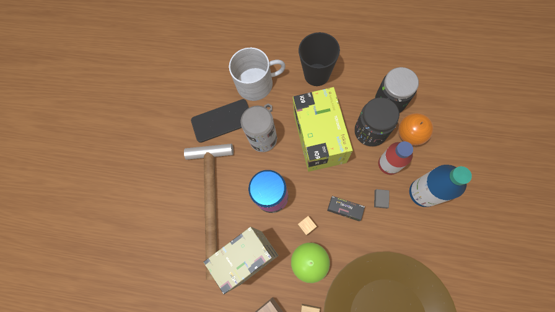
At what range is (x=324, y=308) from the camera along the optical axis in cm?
65.3

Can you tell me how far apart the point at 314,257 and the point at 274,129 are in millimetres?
271

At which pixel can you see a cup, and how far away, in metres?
(318, 56), 0.791 metres

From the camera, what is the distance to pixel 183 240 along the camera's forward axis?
72.7 centimetres

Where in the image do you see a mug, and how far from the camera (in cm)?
(252,70), 82.5 cm

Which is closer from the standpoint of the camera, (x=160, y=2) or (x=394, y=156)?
(x=394, y=156)

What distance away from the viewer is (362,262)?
67.3cm

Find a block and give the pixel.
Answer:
[381,199]

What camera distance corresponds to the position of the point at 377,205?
0.699m

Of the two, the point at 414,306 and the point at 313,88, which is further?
the point at 313,88

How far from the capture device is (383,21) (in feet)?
2.760

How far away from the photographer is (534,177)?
2.329ft

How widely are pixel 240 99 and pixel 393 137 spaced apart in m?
0.374

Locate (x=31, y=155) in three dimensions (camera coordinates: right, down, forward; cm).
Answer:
(-60.7, -0.2, 81.0)

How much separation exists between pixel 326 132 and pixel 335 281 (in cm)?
30.2

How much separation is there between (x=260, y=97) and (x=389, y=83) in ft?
0.977

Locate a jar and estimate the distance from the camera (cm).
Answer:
(399, 86), 68.5 cm

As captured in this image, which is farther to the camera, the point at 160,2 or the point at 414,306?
the point at 160,2

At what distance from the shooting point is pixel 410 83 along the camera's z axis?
2.247 feet

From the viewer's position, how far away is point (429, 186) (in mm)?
608

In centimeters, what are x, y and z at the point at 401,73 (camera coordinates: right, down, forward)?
(26.2, -17.5, 69.3)
